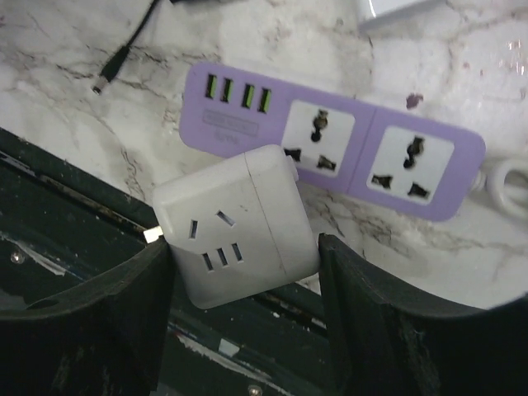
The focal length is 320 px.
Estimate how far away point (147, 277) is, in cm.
10.2
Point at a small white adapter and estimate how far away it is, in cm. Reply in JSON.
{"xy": [233, 220], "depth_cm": 13.2}
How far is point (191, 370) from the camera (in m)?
0.28
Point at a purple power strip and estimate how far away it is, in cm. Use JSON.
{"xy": [226, 123], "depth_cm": 18.1}
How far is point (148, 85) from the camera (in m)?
0.22
